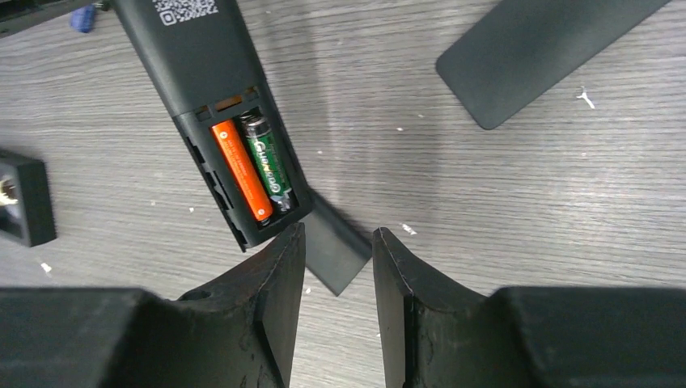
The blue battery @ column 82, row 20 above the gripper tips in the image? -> yes
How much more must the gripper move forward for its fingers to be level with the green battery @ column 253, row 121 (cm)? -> 2.5
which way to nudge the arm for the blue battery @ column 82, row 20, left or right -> left
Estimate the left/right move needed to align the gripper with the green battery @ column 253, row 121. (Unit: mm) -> 32 left
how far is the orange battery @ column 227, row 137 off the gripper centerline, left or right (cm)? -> 4.1 left
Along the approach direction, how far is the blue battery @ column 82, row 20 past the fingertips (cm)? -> 13.7
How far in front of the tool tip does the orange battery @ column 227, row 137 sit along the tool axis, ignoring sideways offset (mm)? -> 18
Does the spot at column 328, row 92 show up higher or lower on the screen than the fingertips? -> higher
